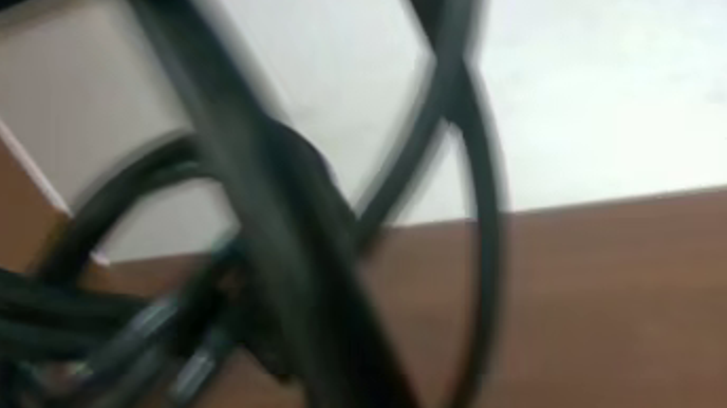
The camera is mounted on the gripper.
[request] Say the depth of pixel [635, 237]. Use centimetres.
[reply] 63.0 centimetres, roughly.
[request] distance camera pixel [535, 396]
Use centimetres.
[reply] I'd say 52.4 centimetres.
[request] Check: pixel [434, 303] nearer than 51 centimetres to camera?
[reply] no
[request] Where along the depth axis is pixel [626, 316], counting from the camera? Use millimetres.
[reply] 548 millimetres.
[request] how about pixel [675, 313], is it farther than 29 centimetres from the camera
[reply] yes
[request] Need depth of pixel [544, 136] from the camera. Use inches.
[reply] Looks like 27.3 inches.
